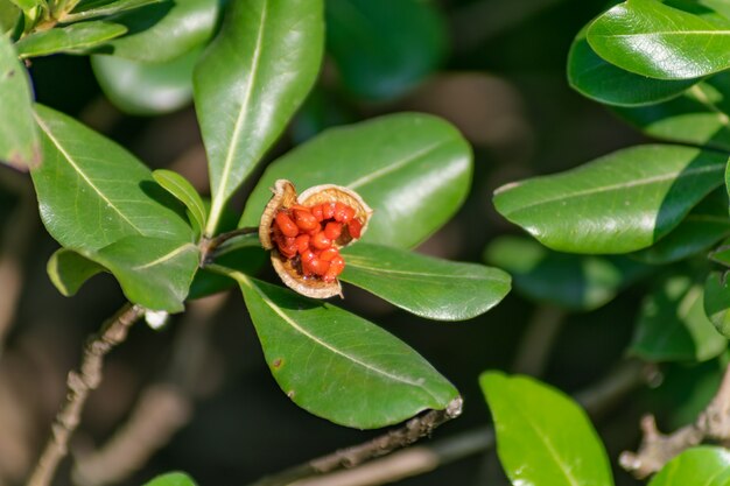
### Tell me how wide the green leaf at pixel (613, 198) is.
Side to side, the width of the green leaf at pixel (613, 198) is about 0.022 metres.

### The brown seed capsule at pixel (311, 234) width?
The width across the brown seed capsule at pixel (311, 234) works out to 0.022 metres.

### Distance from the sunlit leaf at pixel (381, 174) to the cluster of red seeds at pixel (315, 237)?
The distance separating the cluster of red seeds at pixel (315, 237) and the sunlit leaf at pixel (381, 174) is roughly 0.062 metres.

